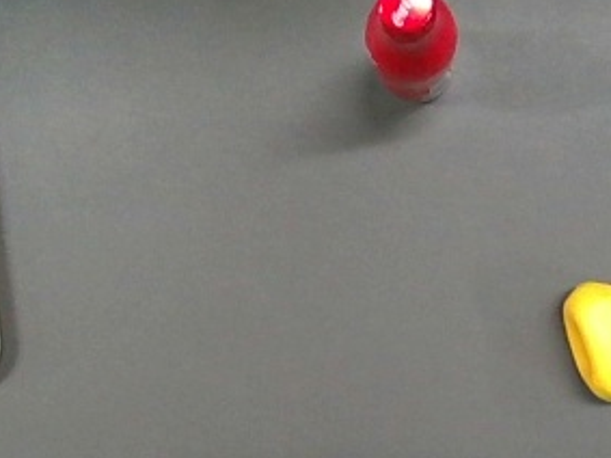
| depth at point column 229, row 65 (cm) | 58 |
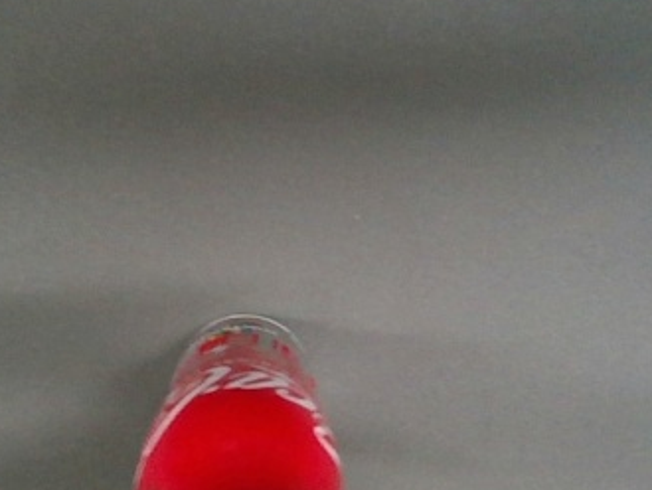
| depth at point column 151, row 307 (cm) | 28 |
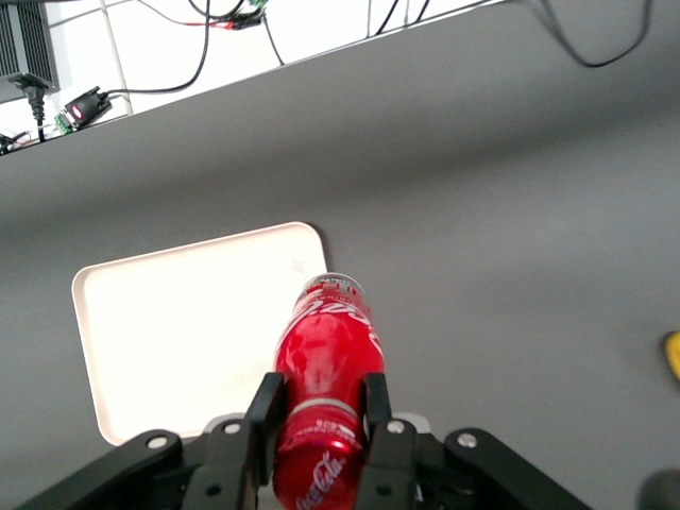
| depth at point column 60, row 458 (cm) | 59 |
